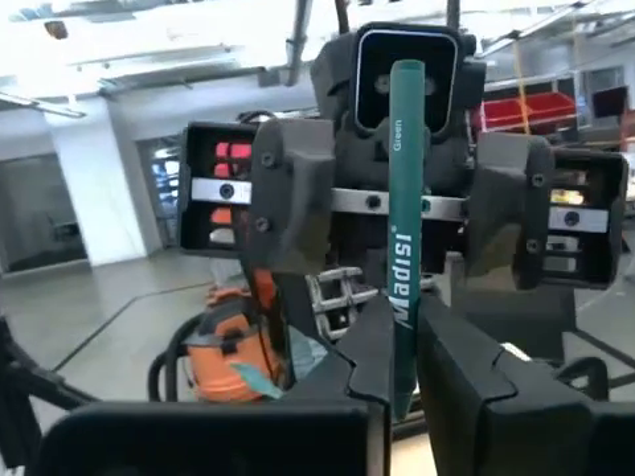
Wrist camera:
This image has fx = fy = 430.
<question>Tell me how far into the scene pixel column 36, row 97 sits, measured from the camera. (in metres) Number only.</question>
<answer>5.02</answer>
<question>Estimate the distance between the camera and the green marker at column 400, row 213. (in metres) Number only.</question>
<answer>0.10</answer>
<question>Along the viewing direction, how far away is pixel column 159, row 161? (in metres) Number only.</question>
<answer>5.34</answer>
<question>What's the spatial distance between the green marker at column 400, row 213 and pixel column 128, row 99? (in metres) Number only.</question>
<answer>5.74</answer>
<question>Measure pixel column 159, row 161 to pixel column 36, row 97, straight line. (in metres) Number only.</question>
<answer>1.40</answer>
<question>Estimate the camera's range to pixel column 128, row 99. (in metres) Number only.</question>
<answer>5.17</answer>
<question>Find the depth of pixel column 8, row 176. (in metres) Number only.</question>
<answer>5.28</answer>
